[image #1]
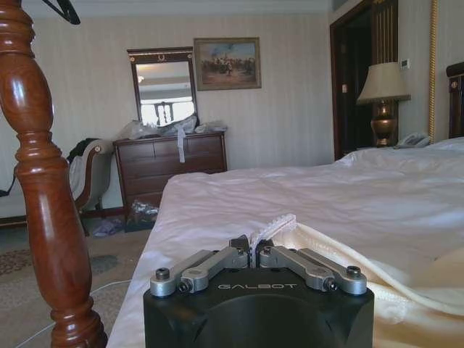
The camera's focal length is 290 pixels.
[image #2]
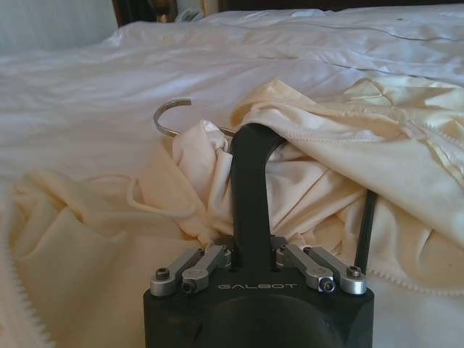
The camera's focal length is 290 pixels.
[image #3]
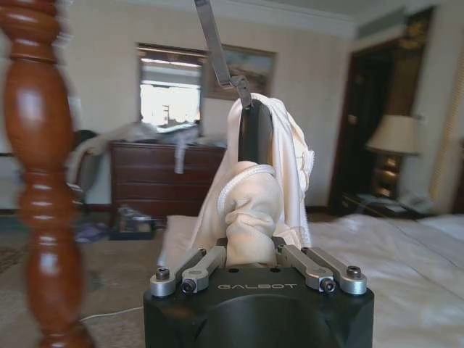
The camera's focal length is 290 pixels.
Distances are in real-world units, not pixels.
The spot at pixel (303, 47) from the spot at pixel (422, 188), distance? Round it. approximately 7 feet
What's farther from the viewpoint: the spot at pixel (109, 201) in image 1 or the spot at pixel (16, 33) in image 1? the spot at pixel (109, 201) in image 1
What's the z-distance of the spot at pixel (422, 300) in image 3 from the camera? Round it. approximately 3 feet
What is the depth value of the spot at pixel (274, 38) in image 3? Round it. approximately 11 feet
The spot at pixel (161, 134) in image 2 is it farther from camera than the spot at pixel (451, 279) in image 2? yes
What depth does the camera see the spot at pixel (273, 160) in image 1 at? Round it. approximately 12 feet
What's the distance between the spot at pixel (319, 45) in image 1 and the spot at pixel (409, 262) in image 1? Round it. approximately 13 feet
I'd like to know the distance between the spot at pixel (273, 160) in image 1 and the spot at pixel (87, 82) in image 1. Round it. approximately 8 feet
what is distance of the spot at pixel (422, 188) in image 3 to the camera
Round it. approximately 8 feet
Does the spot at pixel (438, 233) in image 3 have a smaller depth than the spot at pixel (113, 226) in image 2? no
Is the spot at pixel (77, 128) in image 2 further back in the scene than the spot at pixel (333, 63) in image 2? no
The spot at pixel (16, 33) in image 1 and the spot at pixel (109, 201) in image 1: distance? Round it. approximately 11 feet
